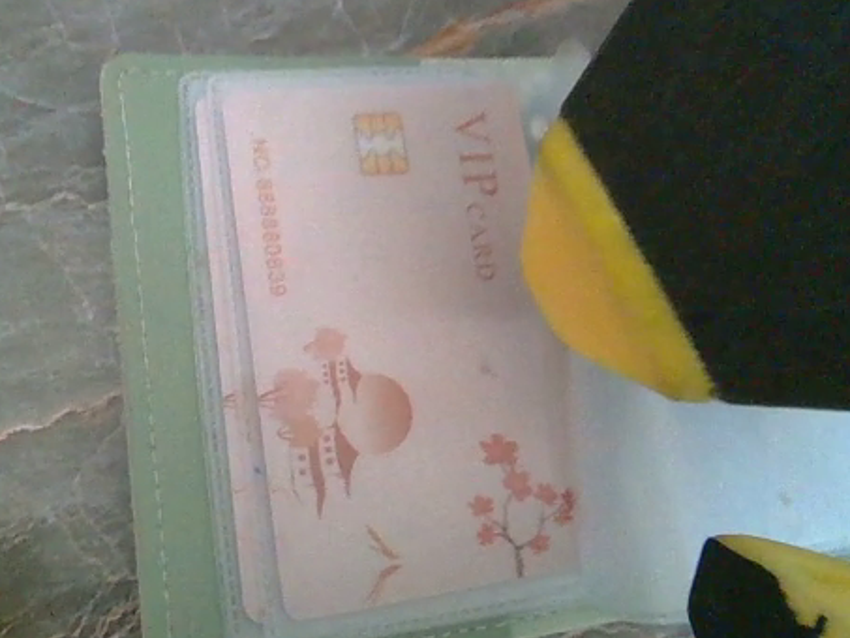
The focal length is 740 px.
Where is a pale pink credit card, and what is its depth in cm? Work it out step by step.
Pixel: (404, 396)
Endpoints: (371, 74), (430, 596)
Apparent size = √((430 − 371)² + (596 − 74)²) = 525 px
Real size ≈ 9.0 cm
Distance from the camera = focal length × real size / apparent size = 740 × 9.0 / 525 = 12.7 cm
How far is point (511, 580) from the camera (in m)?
0.124
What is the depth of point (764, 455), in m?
0.131
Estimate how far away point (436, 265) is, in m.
0.126
